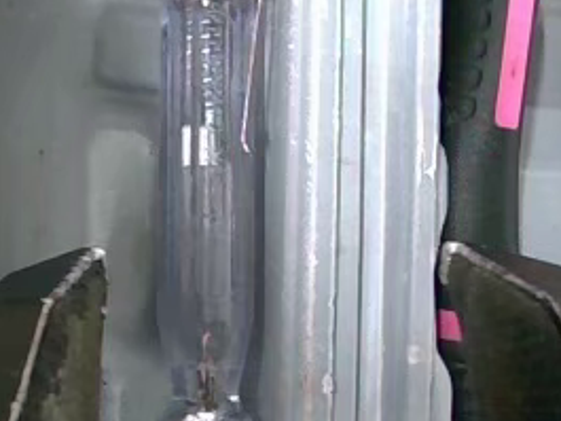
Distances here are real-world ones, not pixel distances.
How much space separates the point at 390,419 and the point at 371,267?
2.0cm

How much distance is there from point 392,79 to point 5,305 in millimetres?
59

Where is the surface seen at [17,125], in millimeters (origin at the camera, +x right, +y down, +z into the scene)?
(-35, -11, 108)

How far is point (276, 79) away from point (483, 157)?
3.1cm

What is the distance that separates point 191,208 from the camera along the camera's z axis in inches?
4.30

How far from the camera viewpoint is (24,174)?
0.107 m

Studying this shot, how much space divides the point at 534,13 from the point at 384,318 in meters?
0.050

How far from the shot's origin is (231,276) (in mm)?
109

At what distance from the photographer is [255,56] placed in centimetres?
11.2

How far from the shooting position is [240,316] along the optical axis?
10.9cm

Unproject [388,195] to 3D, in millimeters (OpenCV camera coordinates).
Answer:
(14, -2, 111)

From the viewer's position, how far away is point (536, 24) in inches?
4.90

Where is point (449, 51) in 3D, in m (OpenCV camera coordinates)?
(0.024, -0.023, 0.122)

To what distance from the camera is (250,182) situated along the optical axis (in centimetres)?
11.1

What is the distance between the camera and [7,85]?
0.355 ft

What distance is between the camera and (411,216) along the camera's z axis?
0.367 ft
